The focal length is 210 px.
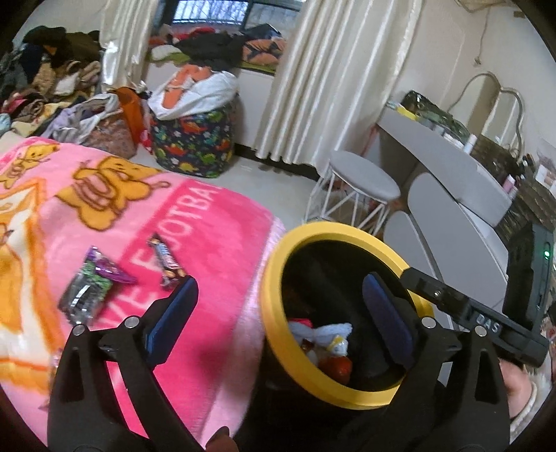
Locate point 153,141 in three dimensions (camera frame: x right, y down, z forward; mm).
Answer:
(-737, -475, 1059)

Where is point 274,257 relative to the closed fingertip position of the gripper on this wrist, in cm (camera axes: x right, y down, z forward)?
(-0.4, 0.5, 10.7)

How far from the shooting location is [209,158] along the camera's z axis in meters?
1.139

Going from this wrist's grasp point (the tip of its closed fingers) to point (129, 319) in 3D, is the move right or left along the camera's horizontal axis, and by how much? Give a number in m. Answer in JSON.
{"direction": "left", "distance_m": 0.061}

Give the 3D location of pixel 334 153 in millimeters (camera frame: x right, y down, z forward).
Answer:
(252, -304, 900)

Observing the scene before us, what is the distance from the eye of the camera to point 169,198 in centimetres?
30.5

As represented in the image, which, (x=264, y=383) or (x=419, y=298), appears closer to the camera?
(x=264, y=383)

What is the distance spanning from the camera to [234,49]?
1028mm

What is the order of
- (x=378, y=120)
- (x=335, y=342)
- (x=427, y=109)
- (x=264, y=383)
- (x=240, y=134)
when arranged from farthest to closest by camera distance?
(x=240, y=134) → (x=378, y=120) → (x=427, y=109) → (x=335, y=342) → (x=264, y=383)

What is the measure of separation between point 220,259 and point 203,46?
153.9cm

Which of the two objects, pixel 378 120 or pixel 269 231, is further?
pixel 378 120

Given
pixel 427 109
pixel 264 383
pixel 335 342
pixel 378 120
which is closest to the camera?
pixel 264 383

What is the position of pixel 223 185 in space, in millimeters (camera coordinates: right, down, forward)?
(-320, -216, 1240)

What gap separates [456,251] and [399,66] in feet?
3.725

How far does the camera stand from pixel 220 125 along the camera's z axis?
40.76 inches

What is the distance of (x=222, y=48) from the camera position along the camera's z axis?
1.026m

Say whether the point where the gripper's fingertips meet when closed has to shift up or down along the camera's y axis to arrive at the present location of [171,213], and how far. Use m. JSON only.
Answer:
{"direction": "up", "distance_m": 0.047}

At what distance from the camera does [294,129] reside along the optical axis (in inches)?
48.50

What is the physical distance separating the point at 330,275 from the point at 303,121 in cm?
110.4

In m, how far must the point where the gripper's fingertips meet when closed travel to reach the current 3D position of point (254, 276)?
0.145

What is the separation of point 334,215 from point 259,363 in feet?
3.877

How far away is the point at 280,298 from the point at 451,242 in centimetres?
57.9

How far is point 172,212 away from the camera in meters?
0.289

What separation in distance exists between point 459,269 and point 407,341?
22.89 inches

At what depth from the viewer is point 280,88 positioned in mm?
1049

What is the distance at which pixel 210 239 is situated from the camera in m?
0.277

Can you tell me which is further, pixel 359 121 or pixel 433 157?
pixel 359 121
